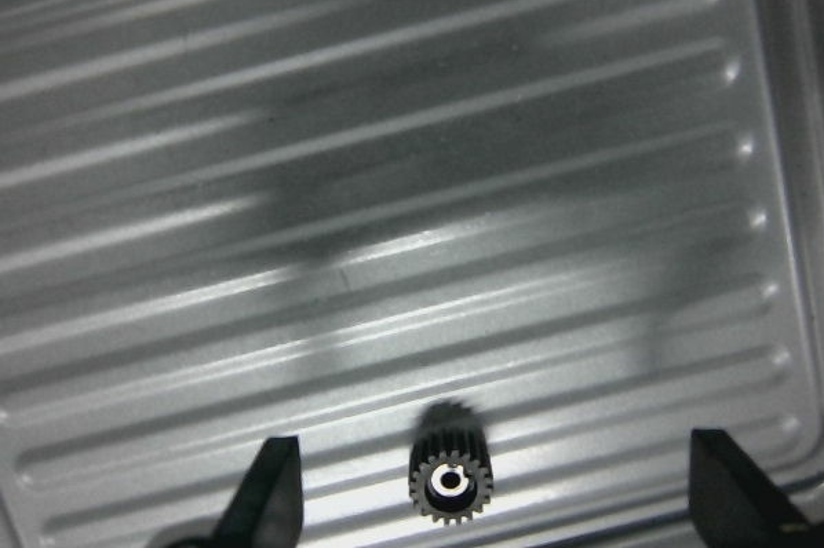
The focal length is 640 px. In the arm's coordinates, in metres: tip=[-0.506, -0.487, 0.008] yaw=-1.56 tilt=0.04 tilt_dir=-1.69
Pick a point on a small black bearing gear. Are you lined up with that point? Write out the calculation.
Small black bearing gear: at (451, 475)
Where the gripper would land: (486, 430)
Offset right in the image ≈ -0.009 m
Offset up in the image ≈ -0.008 m
Image right, in the arm's axes = (cos(yaw), sin(yaw)) = (cos(-1.56), sin(-1.56)) = (0.011, -1.000)
Image up, in the arm's axes = (-sin(yaw), cos(yaw)) = (1.000, 0.011)
Move = offset right × image right + offset up × image up = -0.009 × (0.011, -1.000) + (-0.008) × (1.000, 0.011) = (-0.008, 0.009) m
Goal = tip + move = (-0.506, -0.487) + (-0.008, 0.009) = (-0.514, -0.478) m
Length of the move = √((-0.008)² + 0.009²) = 0.012 m
Lined up (within 0.02 m)? 0.012 < 0.02, so yes
